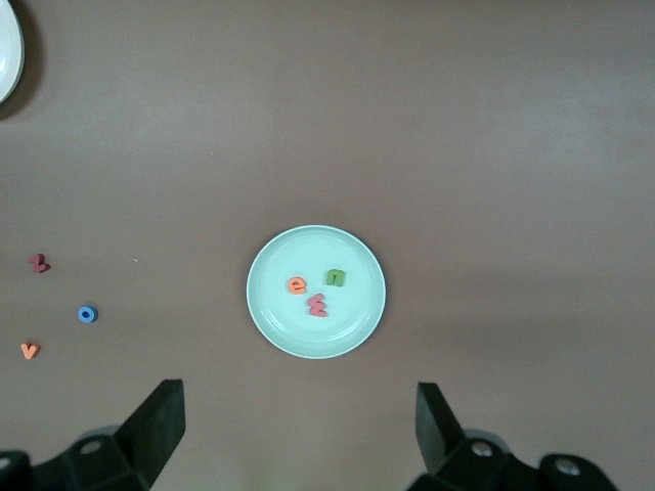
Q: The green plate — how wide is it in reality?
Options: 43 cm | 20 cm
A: 20 cm
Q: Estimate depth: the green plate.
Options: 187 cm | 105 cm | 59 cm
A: 59 cm
